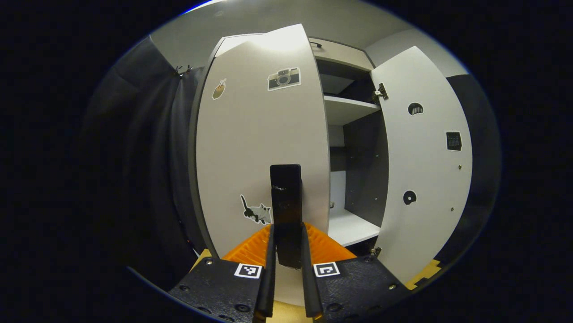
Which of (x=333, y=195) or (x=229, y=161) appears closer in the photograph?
(x=229, y=161)

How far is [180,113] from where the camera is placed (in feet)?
2.093

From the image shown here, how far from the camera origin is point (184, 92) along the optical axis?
0.640 m

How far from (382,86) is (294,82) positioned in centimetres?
34.3

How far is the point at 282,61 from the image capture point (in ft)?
0.560

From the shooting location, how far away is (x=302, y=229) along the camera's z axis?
0.118 metres

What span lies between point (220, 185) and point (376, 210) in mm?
483

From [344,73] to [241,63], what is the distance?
1.204 feet

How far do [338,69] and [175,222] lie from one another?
115.7cm

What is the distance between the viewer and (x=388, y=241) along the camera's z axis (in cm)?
29.5

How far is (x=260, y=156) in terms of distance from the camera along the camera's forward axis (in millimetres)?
177

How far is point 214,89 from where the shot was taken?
235 millimetres

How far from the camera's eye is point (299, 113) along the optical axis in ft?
0.523

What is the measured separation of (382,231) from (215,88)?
637mm

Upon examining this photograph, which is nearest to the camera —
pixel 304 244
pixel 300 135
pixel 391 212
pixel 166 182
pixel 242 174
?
pixel 304 244

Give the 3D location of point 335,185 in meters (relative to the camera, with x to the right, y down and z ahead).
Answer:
(0.232, 0.116, 0.643)

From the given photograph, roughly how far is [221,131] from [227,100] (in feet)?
0.210

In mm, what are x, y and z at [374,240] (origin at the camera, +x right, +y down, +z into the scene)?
(316, 311, 365)

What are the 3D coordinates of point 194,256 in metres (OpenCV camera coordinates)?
(-0.649, 0.748, 0.646)

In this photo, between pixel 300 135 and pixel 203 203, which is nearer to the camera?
pixel 300 135

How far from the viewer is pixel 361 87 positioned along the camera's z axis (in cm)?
41.1

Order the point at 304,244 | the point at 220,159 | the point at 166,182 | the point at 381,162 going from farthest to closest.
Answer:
the point at 166,182 → the point at 381,162 → the point at 220,159 → the point at 304,244

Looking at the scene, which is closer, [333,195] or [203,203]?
[203,203]
